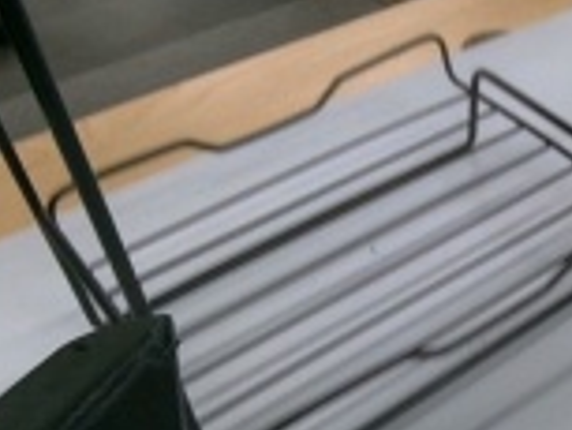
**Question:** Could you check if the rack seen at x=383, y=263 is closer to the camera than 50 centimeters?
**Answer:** yes

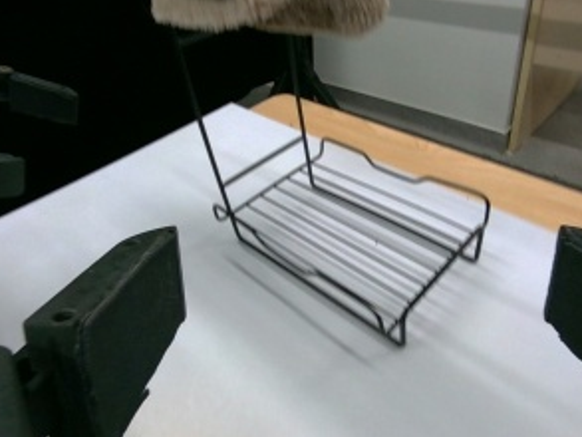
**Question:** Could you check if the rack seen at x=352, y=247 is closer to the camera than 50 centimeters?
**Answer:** yes

